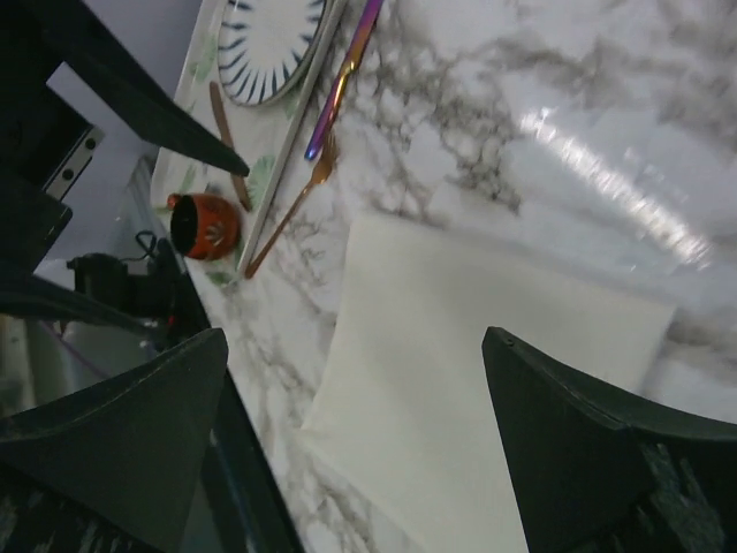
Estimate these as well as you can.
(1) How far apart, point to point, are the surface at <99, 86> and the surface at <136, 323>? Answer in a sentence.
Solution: I get 110 millimetres.
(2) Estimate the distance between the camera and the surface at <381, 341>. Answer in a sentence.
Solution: I'd estimate 401 millimetres.
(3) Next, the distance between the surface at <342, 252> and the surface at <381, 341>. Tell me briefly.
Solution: Somewhere around 98 millimetres.
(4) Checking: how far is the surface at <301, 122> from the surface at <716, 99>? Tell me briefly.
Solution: Roughly 373 millimetres.
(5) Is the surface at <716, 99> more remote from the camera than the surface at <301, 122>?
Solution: Nope.
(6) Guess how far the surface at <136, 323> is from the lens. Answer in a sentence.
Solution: It's roughly 202 millimetres from the lens.
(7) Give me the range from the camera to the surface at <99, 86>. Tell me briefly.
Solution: Roughly 206 millimetres.
